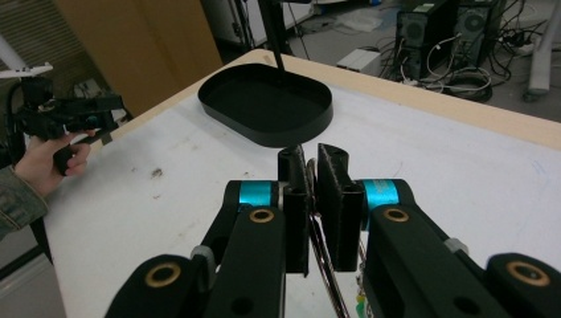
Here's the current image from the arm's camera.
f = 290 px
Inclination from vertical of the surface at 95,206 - 90 deg
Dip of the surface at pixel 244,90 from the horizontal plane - 2 deg
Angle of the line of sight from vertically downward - 48 deg
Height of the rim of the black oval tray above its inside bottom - 2.7 centimeters
